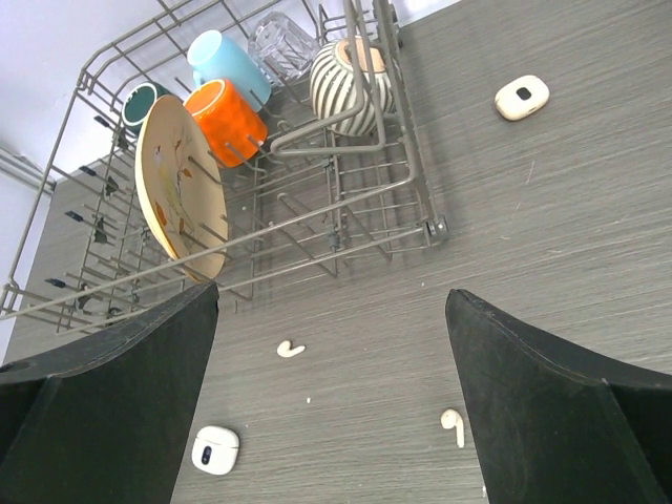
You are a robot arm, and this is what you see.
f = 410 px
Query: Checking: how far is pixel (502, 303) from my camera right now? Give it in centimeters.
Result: 39.2 cm
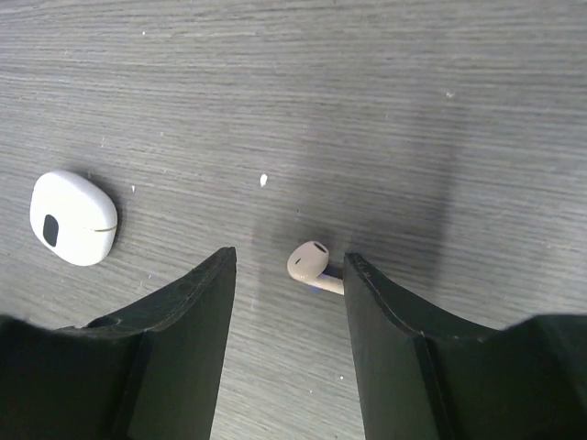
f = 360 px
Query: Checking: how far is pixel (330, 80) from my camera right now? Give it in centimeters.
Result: 14.2 cm
